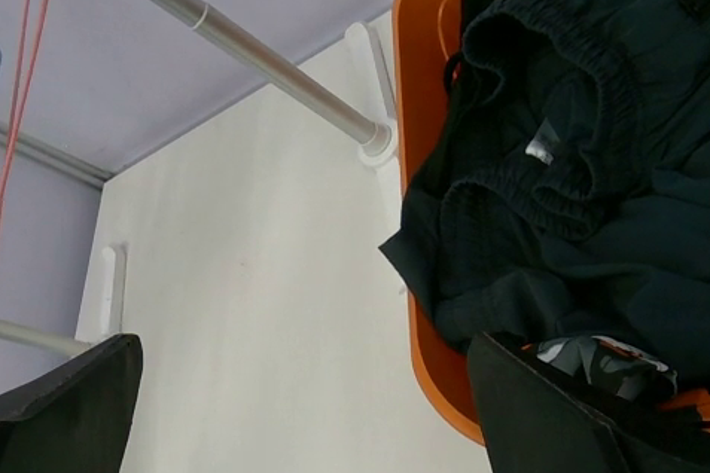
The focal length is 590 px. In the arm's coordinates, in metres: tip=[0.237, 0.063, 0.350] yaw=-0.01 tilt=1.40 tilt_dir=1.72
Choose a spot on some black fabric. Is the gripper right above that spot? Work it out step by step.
Black fabric: pixel (636, 238)
Where the gripper would land: (646, 470)
Error right in the image ≈ 0.052 m
Error up in the image ≈ 0.096 m
Image right, in the arm's axes = (cos(yaw), sin(yaw)) = (cos(-0.01), sin(-0.01)) = (1.000, -0.010)
Image up, in the arm's axes = (-sin(yaw), cos(yaw)) = (0.010, 1.000)
Move = error right * image right + error up * image up = 0.052 * (1.000, -0.010) + 0.096 * (0.010, 1.000) = (0.053, 0.095) m
Target = tip + move = (0.237, 0.063) + (0.053, 0.095) = (0.290, 0.158) m
Distance to move = sqrt(0.053^2 + 0.095^2) = 0.109 m
Lined up (within 0.02 m)? 0.109 >= 0.02, so no
